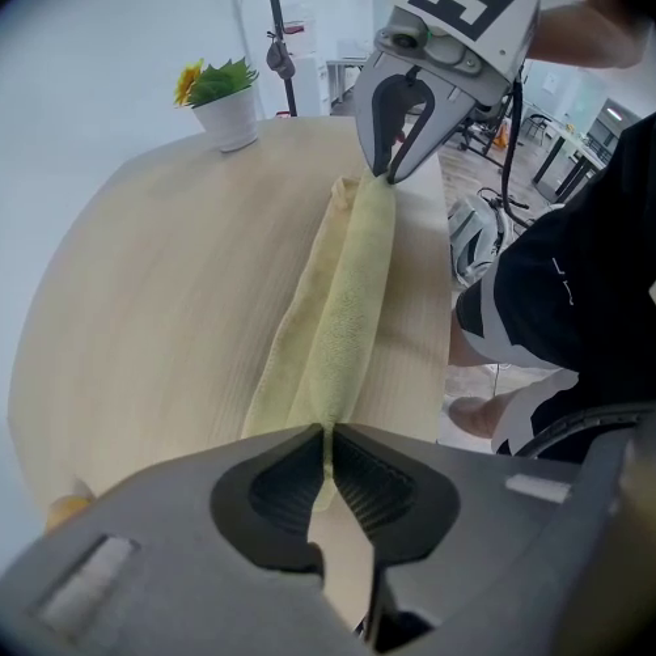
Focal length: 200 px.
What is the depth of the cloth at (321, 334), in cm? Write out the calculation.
Physical size ≈ 6.9 cm
Endpoints: (280, 324), (371, 348)
Size in pixels = √((371 − 280)² + (348 − 324)²) = 94 px
Depth = focal length × physical size ÷ size in pixels = 200 × 6.9 ÷ 94 = 14.7 cm
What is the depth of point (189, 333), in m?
0.153
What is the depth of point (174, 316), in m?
0.160
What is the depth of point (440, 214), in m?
0.174
